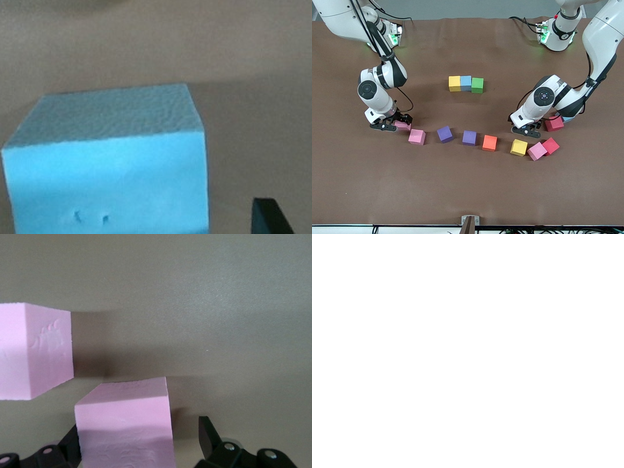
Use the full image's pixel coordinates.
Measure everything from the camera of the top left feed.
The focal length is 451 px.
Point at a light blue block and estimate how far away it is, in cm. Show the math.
Location: (109, 205)
Endpoints: (13, 214), (207, 197)
Apparent span = sqrt((207 - 13)^2 + (214 - 197)^2) = 195 px
Real span: about 5.8 cm
Distance from the camera = focal length * real span / apparent span = 451 * 5.8 / 195 = 13.4 cm
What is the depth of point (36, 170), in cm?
13.1
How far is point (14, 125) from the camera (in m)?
0.191
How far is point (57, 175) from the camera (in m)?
0.131
